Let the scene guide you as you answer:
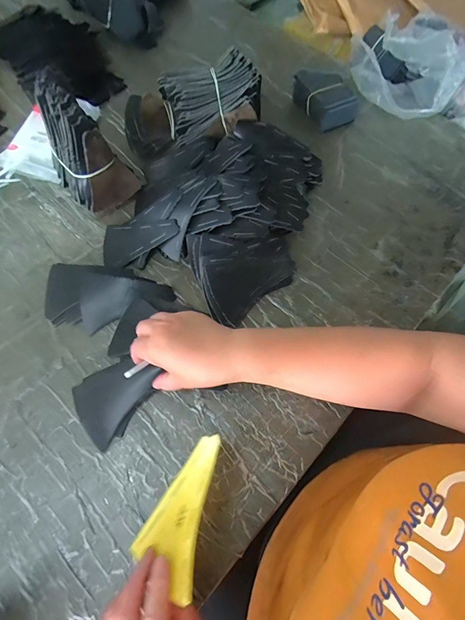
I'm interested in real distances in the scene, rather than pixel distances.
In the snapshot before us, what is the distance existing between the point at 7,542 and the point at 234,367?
300mm

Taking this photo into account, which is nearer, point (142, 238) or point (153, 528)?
point (153, 528)

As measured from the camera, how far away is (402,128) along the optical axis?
575 millimetres

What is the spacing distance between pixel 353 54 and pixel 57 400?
0.785m

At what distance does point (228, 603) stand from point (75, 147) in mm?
579

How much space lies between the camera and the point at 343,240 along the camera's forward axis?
49.0 cm

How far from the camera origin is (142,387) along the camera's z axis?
403 millimetres

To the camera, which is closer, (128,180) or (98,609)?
(98,609)

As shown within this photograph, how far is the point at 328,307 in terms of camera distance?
44.8cm

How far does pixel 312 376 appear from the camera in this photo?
0.329m

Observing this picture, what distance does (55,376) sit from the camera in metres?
0.410

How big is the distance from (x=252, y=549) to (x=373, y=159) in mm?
607

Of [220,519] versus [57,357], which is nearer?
[220,519]

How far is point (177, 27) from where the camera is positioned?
0.760m

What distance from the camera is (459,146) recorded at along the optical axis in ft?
1.866

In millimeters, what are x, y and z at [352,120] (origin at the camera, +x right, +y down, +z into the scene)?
(209, -330, 568)

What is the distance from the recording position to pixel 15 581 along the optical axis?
326 millimetres

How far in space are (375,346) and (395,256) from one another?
8.82 inches

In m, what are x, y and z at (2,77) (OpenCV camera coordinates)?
(-0.438, -0.444, 0.623)

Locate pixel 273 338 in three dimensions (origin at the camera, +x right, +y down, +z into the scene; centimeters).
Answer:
(4.2, 2.9, 33.4)

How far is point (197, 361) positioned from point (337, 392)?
0.478ft

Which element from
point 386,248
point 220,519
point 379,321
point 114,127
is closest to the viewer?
point 220,519

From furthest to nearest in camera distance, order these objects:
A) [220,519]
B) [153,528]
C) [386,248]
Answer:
[386,248], [220,519], [153,528]
